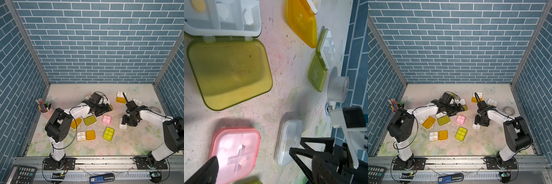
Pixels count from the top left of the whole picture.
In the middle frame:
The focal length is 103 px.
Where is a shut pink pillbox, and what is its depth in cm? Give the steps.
Position in the image: (234, 152)
Edges: (209, 155), (257, 155)
Apparent size = 257 - 209 = 48 px
Real size ≈ 7.1 cm
Depth = focal length × real size / apparent size = 103 × 7.1 / 48 = 15.2 cm
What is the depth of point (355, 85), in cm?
48.8
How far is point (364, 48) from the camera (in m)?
0.451
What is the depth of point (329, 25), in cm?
30.8
